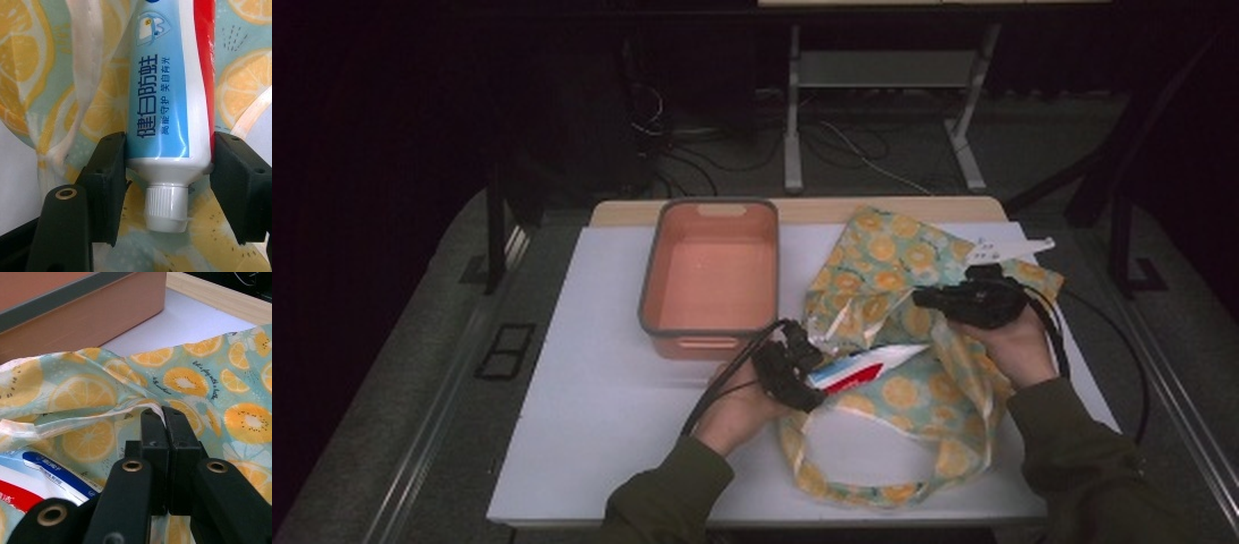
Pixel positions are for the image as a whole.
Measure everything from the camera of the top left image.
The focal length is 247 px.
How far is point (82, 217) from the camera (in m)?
0.06
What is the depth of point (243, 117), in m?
0.13
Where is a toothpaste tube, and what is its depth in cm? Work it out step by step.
Location: (170, 96)
Endpoints: (128, 116), (213, 116)
Apparent size = 213 − 128 = 85 px
Actual size ≈ 3.1 cm
Depth = focal length × actual size ÷ apparent size = 247 × 3.1 ÷ 85 = 9.0 cm
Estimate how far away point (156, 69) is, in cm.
8.8
